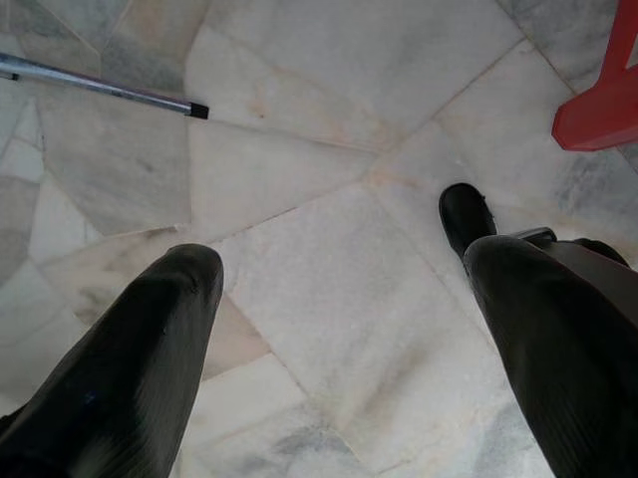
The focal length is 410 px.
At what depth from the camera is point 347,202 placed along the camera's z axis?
657mm

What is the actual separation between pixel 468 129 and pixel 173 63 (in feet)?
1.624

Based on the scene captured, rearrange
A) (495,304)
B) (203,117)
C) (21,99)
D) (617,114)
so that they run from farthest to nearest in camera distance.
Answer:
(21,99)
(203,117)
(617,114)
(495,304)

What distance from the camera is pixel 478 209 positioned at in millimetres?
603

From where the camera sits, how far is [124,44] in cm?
68.9

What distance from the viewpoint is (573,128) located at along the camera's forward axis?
54.0cm

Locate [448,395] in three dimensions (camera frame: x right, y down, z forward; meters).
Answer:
(0.211, 0.260, 0.674)

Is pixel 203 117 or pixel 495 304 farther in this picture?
pixel 203 117

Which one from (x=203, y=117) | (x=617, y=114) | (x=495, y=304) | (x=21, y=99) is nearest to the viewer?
(x=495, y=304)

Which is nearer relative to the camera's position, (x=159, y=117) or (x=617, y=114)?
(x=617, y=114)

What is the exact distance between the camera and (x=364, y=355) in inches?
27.24

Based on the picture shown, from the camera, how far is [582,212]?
0.597m

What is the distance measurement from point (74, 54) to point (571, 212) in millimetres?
876

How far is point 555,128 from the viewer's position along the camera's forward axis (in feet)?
1.900

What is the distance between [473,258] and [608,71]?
0.518 metres

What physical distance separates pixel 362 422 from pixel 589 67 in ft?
2.184

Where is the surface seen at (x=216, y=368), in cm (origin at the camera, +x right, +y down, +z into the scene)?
(-19.9, 24.2, 75.9)

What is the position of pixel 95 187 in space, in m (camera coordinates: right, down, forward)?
(-0.429, -0.101, 0.755)

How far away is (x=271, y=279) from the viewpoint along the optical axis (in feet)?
2.312

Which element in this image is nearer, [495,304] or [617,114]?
[495,304]

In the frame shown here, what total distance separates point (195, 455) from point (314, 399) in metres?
0.292

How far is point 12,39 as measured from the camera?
0.739 metres

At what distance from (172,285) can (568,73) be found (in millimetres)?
673
